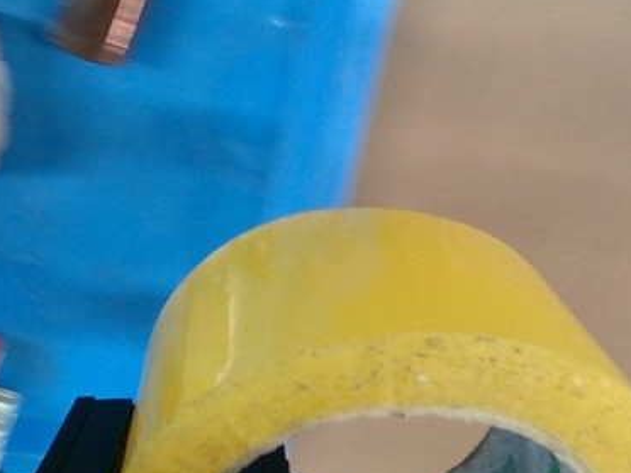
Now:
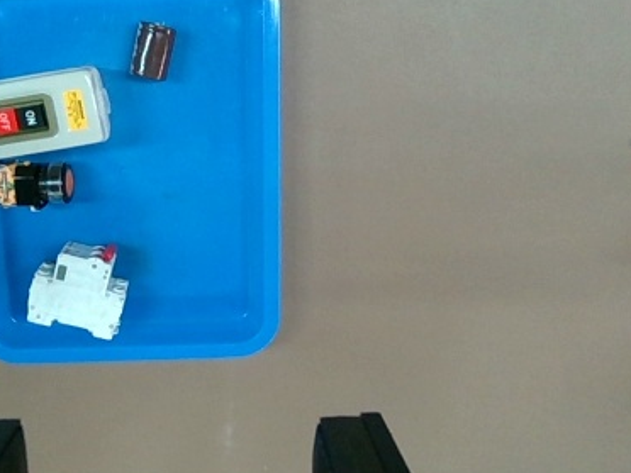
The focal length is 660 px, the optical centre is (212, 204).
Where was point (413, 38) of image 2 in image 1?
out of view
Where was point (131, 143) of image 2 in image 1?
[47, 166]
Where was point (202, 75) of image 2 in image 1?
[204, 59]
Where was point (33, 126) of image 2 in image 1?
out of view
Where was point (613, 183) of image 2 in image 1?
out of view
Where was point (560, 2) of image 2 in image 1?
out of view
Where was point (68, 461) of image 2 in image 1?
out of view
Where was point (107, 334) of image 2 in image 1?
out of view
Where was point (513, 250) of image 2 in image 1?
out of view
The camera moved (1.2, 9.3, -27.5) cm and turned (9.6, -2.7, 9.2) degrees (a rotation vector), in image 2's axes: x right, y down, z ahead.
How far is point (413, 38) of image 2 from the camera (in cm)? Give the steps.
Same point in image 1: out of view, so can't triangulate
Depth by eye ≈ 54.0 cm
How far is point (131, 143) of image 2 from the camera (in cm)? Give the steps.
Same point in image 1: (47, 166)
Lens distortion: small
Corrected for the turn = (47, 166) rotated by (-9.6, 2.7, -9.2) degrees = (83, 301)
Parallax in y = 301 - 143 = 158 px
Pixels from centre = 301 - 204 = 97 px
Depth = (focal length × move down - pixels from centre × move ahead) / parallax = (660 × 9.3 - 97 × (-27.5)) / 158 = (6138 - (-2667.5)) / 158 = 8805.5 / 158 = 55.7 cm
